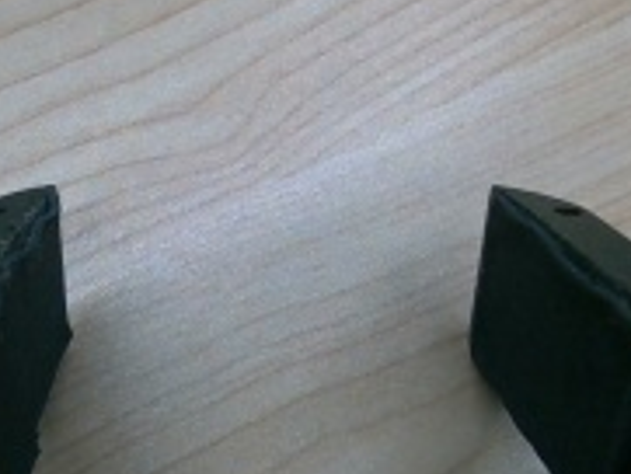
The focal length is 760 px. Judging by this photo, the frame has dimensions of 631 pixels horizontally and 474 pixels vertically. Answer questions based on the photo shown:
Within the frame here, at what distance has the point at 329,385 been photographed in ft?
0.346

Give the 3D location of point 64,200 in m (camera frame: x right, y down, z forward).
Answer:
(-0.039, -0.006, 0.114)

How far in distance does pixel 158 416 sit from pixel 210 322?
1.5 centimetres

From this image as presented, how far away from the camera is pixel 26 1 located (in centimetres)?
13.2

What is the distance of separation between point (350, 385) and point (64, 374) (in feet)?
0.130

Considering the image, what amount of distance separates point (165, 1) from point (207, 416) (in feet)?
0.249

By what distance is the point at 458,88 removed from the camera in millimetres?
133

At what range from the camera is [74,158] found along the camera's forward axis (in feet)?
0.386

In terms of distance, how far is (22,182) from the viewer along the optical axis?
114 millimetres

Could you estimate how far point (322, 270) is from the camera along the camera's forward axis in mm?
114

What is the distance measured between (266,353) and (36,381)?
0.034 meters

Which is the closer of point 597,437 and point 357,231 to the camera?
point 597,437

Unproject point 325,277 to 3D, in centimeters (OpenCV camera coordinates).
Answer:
(0.1, 0.6, 11.3)

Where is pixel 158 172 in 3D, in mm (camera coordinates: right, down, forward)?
(-25, -10, 118)

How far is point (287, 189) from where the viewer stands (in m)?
0.120

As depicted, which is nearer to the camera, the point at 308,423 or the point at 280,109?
the point at 308,423

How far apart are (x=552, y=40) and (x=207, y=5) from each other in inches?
2.42

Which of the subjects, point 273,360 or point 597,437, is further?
point 273,360

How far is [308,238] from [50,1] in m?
0.065

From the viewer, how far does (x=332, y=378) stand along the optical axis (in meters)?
0.106

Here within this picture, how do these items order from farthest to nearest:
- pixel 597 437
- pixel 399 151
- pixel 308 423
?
pixel 399 151, pixel 308 423, pixel 597 437

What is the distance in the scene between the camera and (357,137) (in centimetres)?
12.6

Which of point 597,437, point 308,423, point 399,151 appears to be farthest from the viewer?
point 399,151
